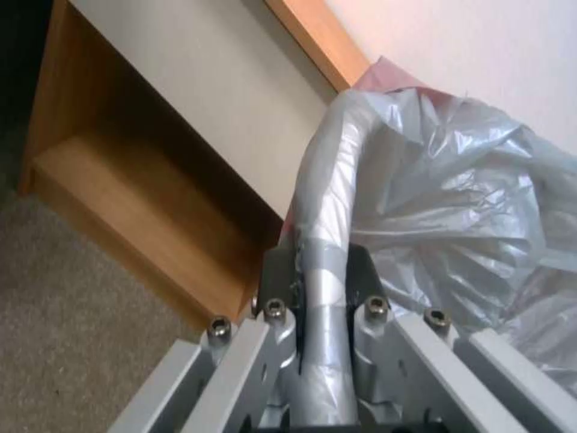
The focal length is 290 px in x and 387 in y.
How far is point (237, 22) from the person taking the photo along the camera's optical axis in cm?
32.7

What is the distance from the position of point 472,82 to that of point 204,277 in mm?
633

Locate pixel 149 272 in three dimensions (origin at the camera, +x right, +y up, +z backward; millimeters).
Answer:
(-251, -69, -528)

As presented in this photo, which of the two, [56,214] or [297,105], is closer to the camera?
[297,105]

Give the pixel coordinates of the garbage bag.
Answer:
[457, 198]

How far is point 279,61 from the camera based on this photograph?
33.8 centimetres

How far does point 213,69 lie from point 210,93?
0.02 m

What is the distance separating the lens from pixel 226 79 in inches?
13.96

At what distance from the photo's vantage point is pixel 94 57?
17.79 inches

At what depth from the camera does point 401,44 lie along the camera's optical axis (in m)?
0.61

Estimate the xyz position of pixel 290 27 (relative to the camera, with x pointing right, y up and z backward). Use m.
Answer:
(0.002, 0.154, -0.309)

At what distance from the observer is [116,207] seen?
0.51m

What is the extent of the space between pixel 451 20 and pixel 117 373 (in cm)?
77.2

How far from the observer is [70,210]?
1.603 feet

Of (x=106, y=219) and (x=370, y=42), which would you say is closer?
(x=106, y=219)

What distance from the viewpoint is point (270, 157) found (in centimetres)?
38.9

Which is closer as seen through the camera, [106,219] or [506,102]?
[106,219]

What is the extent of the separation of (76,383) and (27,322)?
9.4 centimetres
